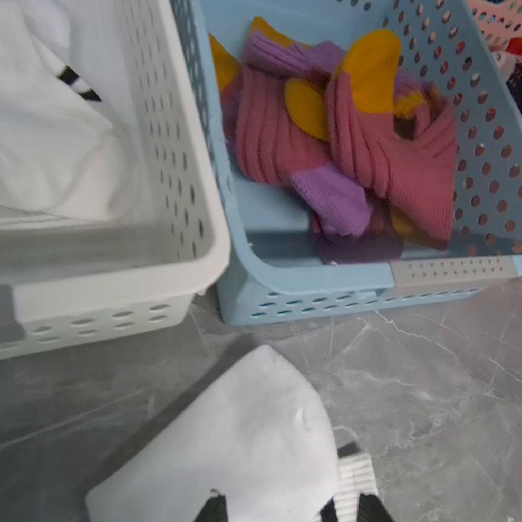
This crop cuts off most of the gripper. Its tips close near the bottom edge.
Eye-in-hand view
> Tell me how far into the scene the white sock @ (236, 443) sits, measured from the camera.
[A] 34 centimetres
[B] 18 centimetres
[B]
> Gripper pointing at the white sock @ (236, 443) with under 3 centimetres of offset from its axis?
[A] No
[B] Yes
[A]
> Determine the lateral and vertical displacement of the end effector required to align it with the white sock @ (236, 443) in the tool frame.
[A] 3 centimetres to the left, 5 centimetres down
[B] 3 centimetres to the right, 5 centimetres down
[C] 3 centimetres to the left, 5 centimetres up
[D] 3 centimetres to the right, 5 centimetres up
[A]
